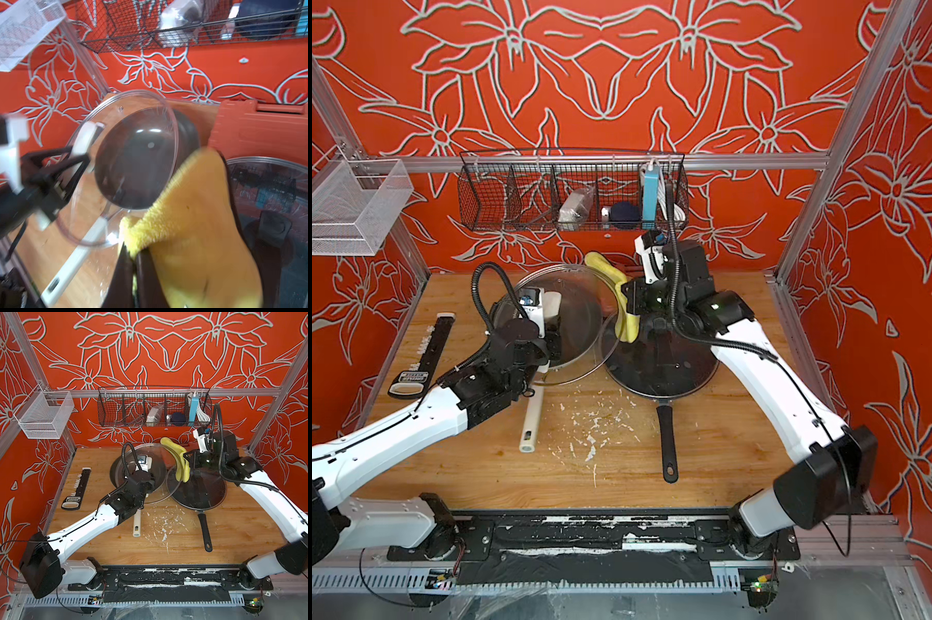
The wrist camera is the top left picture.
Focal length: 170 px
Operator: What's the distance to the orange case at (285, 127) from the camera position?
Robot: 42.6 cm
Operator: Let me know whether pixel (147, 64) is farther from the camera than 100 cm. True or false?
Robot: false
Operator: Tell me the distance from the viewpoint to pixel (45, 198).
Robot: 23.3 cm
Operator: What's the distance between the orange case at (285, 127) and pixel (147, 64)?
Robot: 45.8 cm
